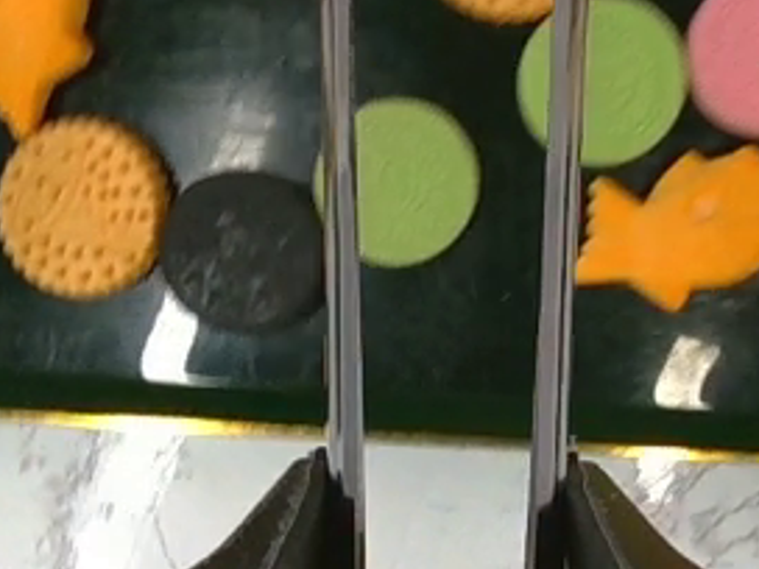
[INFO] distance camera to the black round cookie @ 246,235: 29.5 cm
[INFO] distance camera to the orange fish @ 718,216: 28.3 cm
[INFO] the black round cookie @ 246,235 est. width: 4.4 cm
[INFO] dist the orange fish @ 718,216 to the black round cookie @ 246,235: 12.5 cm
